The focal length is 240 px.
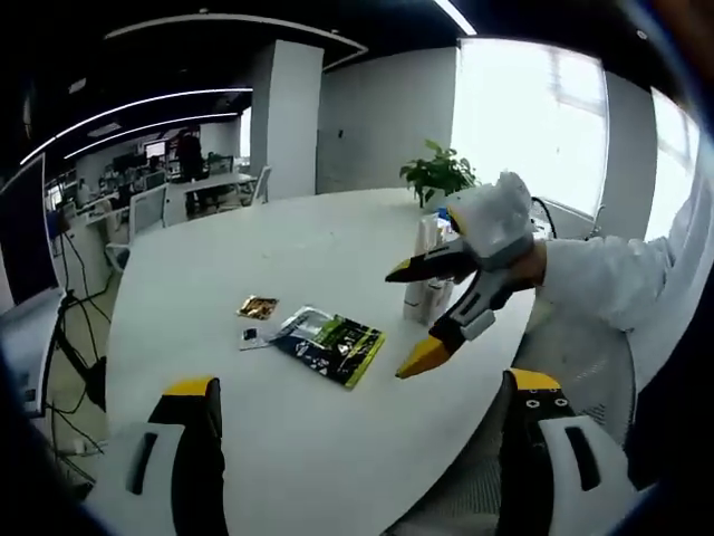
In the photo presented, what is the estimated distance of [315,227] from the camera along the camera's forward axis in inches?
32.36

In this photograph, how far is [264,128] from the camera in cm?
242.7

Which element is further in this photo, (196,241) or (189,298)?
(196,241)

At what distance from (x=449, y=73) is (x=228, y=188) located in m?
3.30

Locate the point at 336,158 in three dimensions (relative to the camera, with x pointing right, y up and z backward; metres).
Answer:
(-0.407, 1.788, -3.555)

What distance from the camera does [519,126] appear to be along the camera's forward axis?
1.71 meters

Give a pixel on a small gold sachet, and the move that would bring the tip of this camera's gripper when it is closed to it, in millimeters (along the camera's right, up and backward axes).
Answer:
(257, 306), offset (-194, -23, -287)

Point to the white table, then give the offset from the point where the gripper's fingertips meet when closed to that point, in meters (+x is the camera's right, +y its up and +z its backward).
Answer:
[290, 246], offset (-0.201, 0.112, -0.534)

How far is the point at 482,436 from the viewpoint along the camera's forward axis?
0.693 feet

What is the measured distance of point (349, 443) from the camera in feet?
0.69

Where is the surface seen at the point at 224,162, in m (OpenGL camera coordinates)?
(-2.283, 1.756, -3.187)

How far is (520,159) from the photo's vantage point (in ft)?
6.04

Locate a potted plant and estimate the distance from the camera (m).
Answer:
[437,173], 1.023 m

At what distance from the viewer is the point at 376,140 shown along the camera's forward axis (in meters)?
2.95

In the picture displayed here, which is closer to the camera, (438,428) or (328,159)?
(438,428)

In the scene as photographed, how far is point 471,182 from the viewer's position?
1.08 meters

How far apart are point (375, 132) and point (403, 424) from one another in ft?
11.13

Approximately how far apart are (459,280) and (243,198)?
3395 millimetres

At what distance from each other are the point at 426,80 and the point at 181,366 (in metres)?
3.26

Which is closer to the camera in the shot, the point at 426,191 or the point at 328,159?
the point at 426,191
